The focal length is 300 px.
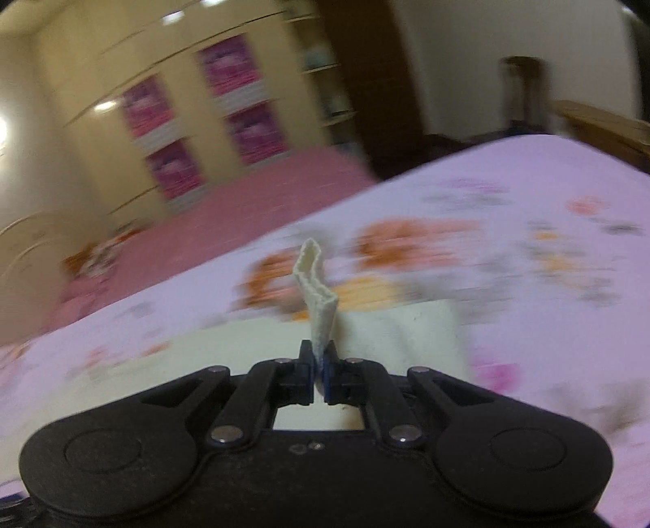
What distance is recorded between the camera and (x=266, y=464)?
48mm

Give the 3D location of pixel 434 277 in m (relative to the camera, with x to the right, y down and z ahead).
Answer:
(0.116, 0.001, 0.289)

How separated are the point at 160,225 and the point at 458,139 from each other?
9.081ft

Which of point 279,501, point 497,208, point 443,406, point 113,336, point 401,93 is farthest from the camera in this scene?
point 401,93

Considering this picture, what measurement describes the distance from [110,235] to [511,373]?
9.199 ft

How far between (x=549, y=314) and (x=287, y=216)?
1.042m

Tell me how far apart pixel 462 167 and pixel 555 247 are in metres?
0.237

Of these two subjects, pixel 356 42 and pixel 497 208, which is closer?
pixel 497 208

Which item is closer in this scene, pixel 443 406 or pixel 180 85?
pixel 443 406

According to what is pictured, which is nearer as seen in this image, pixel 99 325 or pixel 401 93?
pixel 99 325

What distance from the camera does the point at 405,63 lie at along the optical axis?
2.404 meters

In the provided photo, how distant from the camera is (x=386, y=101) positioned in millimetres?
2595

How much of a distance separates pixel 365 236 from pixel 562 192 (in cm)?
29.1

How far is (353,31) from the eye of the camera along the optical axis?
84.73 inches

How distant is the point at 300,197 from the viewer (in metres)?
1.272

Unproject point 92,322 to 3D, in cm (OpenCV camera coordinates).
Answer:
(-45.5, 9.1, 47.9)

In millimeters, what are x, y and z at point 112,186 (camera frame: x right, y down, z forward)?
(-1788, -787, 2097)

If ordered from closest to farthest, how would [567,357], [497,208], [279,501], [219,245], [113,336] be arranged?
[279,501]
[567,357]
[497,208]
[113,336]
[219,245]

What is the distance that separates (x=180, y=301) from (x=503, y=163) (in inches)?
21.95

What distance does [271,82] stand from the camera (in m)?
1.971

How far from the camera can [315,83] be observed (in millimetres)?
2322

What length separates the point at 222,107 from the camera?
200.5 centimetres

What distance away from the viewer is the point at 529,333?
0.661 ft
